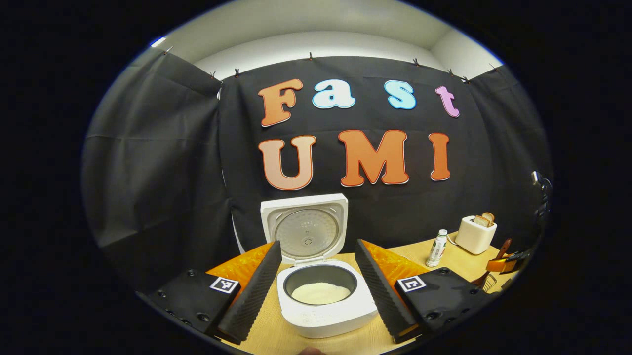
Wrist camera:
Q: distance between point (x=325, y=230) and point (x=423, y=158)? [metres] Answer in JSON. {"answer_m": 0.655}
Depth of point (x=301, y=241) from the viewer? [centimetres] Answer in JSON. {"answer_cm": 45.6}
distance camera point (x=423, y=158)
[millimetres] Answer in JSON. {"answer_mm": 680}
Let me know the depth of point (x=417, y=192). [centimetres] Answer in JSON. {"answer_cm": 70.1}
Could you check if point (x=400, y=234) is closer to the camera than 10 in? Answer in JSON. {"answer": false}
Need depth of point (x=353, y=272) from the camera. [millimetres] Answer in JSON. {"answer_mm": 401}
